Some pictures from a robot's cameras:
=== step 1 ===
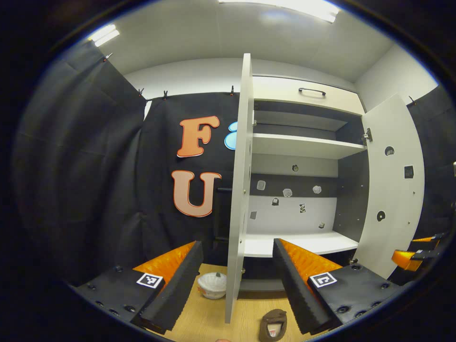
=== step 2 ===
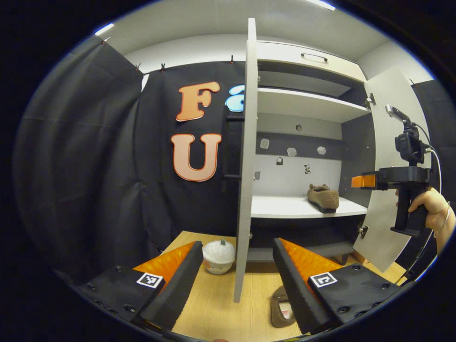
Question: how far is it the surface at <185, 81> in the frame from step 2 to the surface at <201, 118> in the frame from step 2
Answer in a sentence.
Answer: The surface at <201, 118> in the frame from step 2 lies at a distance from the surface at <185, 81> in the frame from step 2 of about 0.42 m.

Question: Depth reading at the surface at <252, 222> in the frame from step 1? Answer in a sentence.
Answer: The depth of the surface at <252, 222> in the frame from step 1 is 0.68 m.

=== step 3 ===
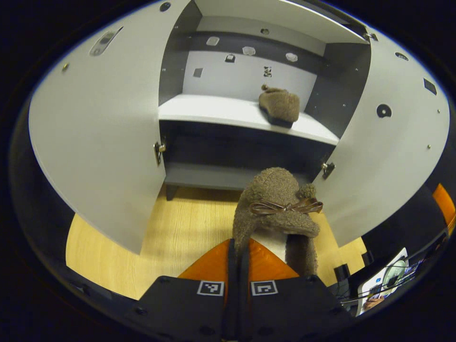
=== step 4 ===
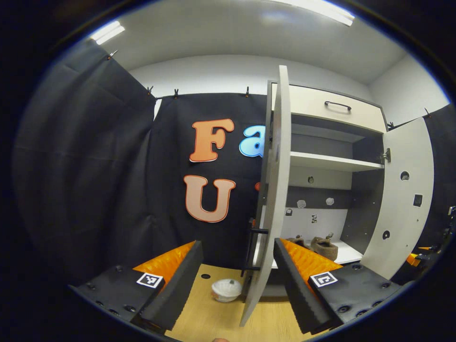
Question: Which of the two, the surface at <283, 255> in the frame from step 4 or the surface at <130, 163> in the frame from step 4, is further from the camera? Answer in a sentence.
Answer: Of the surface at <283, 255> in the frame from step 4 and the surface at <130, 163> in the frame from step 4, the more distant from the viewpoint is the surface at <130, 163> in the frame from step 4.

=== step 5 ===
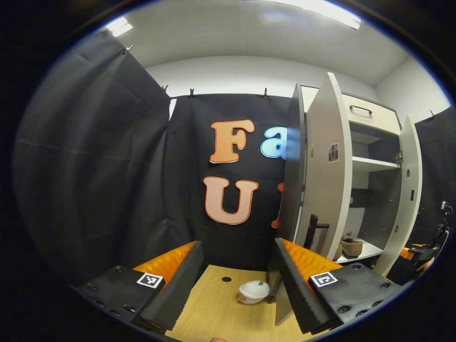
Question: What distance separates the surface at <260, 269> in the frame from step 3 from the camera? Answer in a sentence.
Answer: The depth of the surface at <260, 269> in the frame from step 3 is 0.07 m.

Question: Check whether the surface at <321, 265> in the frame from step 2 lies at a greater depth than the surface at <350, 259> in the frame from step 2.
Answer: no

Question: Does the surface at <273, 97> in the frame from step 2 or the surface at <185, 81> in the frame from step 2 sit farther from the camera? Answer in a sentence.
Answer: Checking the surface at <273, 97> in the frame from step 2 against the surface at <185, 81> in the frame from step 2, the farther from the camera turns out to be the surface at <185, 81> in the frame from step 2.

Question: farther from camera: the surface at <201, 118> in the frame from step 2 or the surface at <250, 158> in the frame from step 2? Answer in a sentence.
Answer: Of the surface at <201, 118> in the frame from step 2 and the surface at <250, 158> in the frame from step 2, the one with the larger depth is the surface at <201, 118> in the frame from step 2.

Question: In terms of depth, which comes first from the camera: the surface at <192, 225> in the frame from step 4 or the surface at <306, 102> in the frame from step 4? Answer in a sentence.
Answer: Between the surface at <192, 225> in the frame from step 4 and the surface at <306, 102> in the frame from step 4, the one closer to the camera is the surface at <306, 102> in the frame from step 4.

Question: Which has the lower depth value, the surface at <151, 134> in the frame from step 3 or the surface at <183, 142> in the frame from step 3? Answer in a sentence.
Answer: Of the surface at <151, 134> in the frame from step 3 and the surface at <183, 142> in the frame from step 3, the camera is closer to the surface at <151, 134> in the frame from step 3.

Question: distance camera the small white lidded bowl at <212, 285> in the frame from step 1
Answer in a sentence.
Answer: The distance from the camera to the small white lidded bowl at <212, 285> in the frame from step 1 is 0.50 m.

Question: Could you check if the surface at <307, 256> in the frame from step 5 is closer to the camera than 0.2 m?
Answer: yes

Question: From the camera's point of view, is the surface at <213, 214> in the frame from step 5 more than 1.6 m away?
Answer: no

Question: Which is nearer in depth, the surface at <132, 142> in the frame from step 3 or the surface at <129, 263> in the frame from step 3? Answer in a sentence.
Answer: Between the surface at <132, 142> in the frame from step 3 and the surface at <129, 263> in the frame from step 3, the lens is nearest to the surface at <132, 142> in the frame from step 3.

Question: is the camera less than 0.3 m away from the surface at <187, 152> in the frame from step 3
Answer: no

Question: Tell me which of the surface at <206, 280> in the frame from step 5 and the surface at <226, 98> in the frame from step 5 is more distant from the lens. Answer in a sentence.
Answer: Of the surface at <206, 280> in the frame from step 5 and the surface at <226, 98> in the frame from step 5, the one with the larger depth is the surface at <226, 98> in the frame from step 5.

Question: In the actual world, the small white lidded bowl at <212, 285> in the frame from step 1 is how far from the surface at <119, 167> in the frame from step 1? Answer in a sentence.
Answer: The distance of the small white lidded bowl at <212, 285> in the frame from step 1 from the surface at <119, 167> in the frame from step 1 is about 0.94 m.

